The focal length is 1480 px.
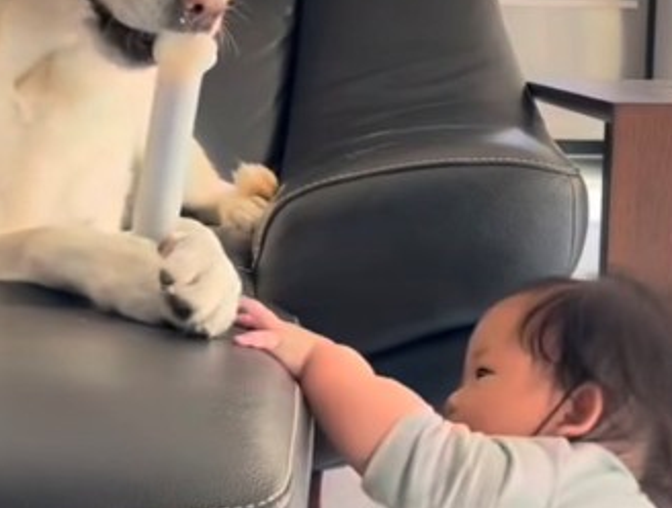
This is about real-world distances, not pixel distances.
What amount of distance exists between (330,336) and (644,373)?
1.06 feet

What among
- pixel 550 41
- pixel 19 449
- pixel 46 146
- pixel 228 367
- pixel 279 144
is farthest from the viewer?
pixel 550 41

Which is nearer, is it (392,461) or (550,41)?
(392,461)

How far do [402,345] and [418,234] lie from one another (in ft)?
0.38

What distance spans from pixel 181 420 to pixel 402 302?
1.42 feet

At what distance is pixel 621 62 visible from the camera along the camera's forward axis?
470cm

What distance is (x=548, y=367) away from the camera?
40.5 inches

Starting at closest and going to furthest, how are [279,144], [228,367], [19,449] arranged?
1. [19,449]
2. [228,367]
3. [279,144]

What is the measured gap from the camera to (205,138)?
1818 millimetres

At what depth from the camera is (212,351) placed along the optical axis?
0.99m

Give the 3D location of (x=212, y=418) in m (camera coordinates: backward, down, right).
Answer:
(-0.85, 0.10, -0.07)

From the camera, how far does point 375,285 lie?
124 centimetres

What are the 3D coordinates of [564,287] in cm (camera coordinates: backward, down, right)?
(-106, 2, 16)

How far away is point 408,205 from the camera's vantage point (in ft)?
4.00

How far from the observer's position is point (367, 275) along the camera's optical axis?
48.7 inches

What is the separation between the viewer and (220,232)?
1534 mm

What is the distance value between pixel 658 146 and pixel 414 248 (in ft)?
0.91

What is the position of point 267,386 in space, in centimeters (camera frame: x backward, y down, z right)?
(-93, 8, -4)

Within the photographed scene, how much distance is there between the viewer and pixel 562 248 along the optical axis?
4.12 ft

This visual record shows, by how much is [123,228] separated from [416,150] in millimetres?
378

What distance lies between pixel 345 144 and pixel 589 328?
48 cm

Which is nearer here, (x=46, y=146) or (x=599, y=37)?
(x=46, y=146)

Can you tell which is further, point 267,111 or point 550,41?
point 550,41
